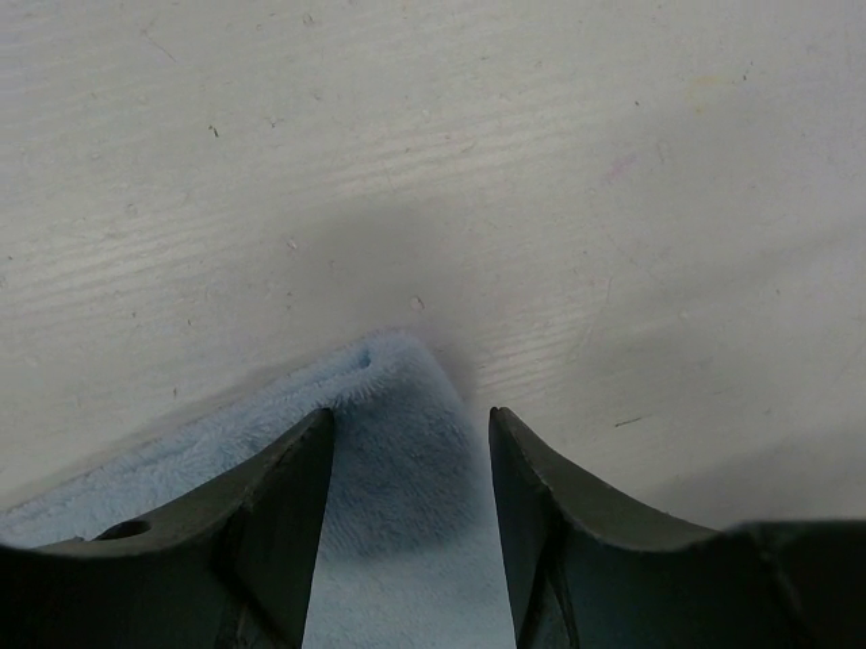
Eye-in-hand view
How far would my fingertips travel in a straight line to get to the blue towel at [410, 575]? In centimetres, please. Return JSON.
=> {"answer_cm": 6.5}
